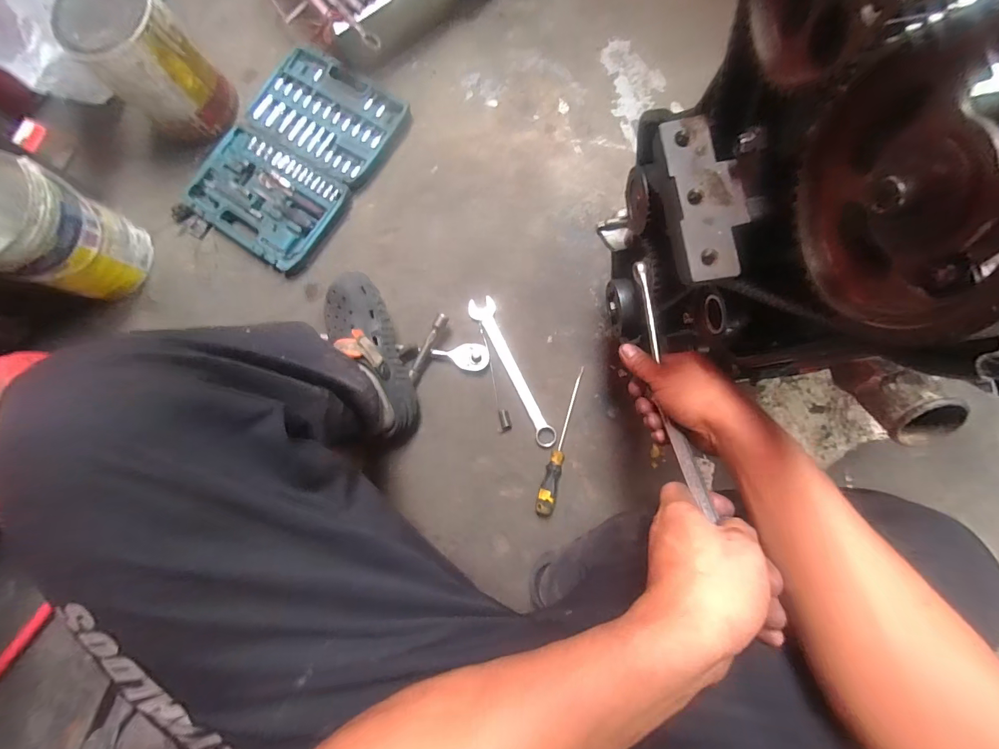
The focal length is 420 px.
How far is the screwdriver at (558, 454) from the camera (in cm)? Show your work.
Edges: (579, 369), (548, 518)
Physical span parallel to the image plane ≈ 25.2 cm
Apparent span = √((579 − 548)² + (518 − 369)²) = 152 px
Distance from the camera = focal length × physical span ÷ apparent span = 420 × 25.2 ÷ 152 = 69.6 cm
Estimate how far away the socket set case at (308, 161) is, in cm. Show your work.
Edges: (360, 77), (233, 242)
Physical span parallel to the image plane ≈ 39.5 cm
Apparent span = √((360 − 233)² + (242 − 77)²) = 208 px
Distance from the camera = focal length × physical span ÷ apparent span = 420 × 39.5 ÷ 208 = 79.8 cm
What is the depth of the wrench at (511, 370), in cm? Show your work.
Edges: (474, 300), (544, 448)
Physical span parallel to the image plane ≈ 28.4 cm
Apparent span = √((544 − 474)² + (448 − 300)²) = 164 px
Distance from the camera = focal length × physical span ÷ apparent span = 420 × 28.4 ÷ 164 = 72.7 cm
